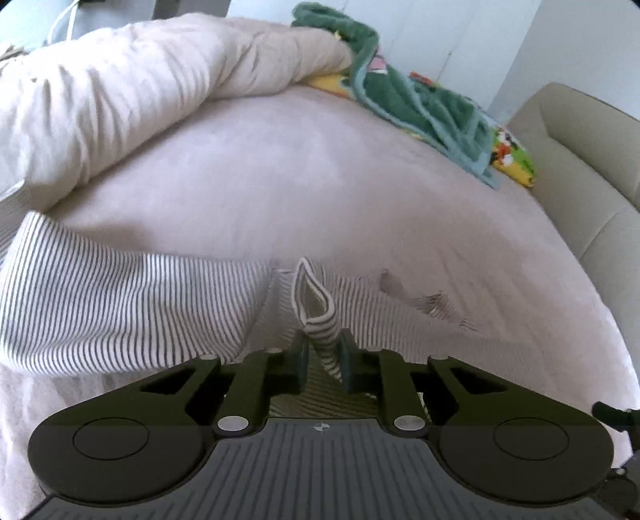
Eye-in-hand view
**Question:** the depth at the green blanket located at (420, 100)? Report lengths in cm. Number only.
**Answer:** 79.8

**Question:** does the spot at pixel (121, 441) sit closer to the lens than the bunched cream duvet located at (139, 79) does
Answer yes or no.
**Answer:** yes

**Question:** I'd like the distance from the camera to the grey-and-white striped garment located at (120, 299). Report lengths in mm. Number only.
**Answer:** 154

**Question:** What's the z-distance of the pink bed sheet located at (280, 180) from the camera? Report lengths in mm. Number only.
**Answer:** 355

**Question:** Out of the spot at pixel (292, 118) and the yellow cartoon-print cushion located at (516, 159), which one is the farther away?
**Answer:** yellow cartoon-print cushion located at (516, 159)

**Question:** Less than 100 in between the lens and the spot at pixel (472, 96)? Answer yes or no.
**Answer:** yes

